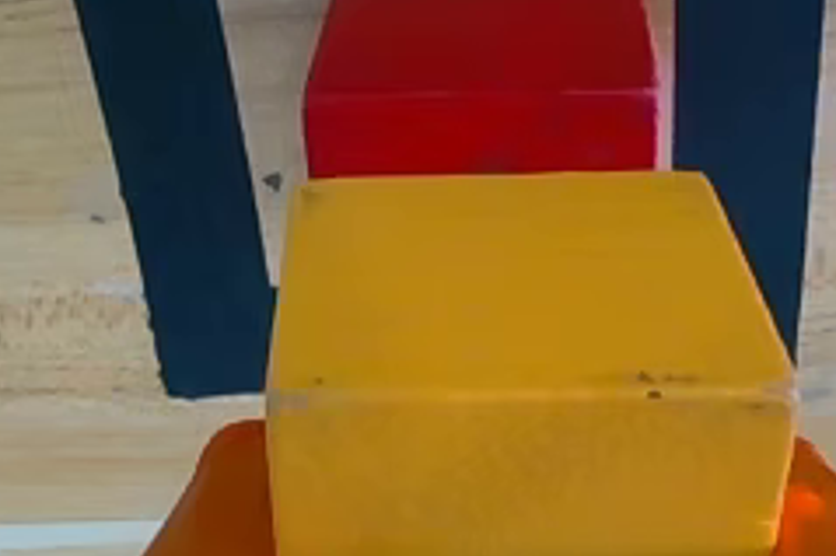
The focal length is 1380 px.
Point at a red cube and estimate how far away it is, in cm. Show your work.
Location: (452, 71)
Edge pixels: (307, 74), (657, 66)
Apparent size = sqrt((657 - 307)**2 + (74 - 66)**2) = 350 px
Physical size ~ 4.0 cm
Depth = focal length * physical size / apparent size = 1380 * 4.0 / 350 = 15.8 cm
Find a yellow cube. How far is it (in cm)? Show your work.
Location: (529, 368)
Edge pixels: (271, 468), (789, 459)
Apparent size = sqrt((789 - 271)**2 + (468 - 459)**2) = 518 px
Physical size ~ 4.3 cm
Depth = focal length * physical size / apparent size = 1380 * 4.3 / 518 = 11.5 cm
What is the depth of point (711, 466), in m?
0.11
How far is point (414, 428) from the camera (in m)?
0.11
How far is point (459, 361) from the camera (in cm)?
11.2
